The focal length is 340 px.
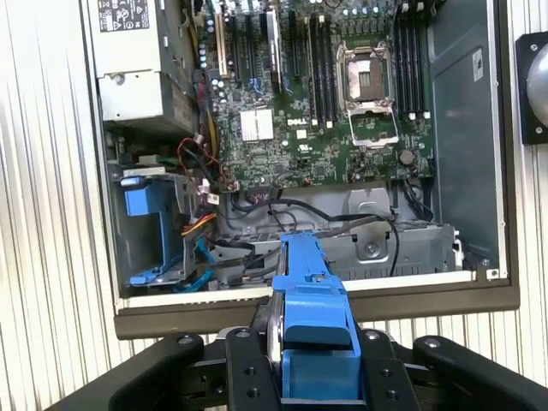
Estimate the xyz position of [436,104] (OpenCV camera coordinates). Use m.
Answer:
(0.228, -0.148, 0.473)

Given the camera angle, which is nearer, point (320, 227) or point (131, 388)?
point (131, 388)

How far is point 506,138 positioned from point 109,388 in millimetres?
394

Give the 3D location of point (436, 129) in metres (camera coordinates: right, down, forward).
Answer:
(0.231, -0.115, 0.479)

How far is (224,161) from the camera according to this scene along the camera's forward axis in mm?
489

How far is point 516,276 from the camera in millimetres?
341

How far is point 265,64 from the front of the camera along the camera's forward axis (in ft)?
1.575

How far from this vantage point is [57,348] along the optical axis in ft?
1.738

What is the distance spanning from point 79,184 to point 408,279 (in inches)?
18.97

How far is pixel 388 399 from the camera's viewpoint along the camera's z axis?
0.080 metres

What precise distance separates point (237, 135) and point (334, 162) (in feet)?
0.470

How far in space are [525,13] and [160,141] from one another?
22.08 inches

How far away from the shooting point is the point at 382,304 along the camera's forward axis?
34.4 centimetres

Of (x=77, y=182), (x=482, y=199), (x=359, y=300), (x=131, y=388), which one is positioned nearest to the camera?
(x=131, y=388)

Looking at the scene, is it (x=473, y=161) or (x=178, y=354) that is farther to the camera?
(x=473, y=161)

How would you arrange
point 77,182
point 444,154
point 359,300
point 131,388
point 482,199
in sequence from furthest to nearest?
point 77,182, point 444,154, point 482,199, point 359,300, point 131,388

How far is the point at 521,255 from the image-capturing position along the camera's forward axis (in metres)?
0.516

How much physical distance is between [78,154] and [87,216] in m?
0.095

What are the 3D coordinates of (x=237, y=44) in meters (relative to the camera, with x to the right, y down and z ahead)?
(-0.051, -0.234, 0.477)

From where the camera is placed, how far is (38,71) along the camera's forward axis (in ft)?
1.664

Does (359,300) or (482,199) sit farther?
(482,199)

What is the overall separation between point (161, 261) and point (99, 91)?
212mm

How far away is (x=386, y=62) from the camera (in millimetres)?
476
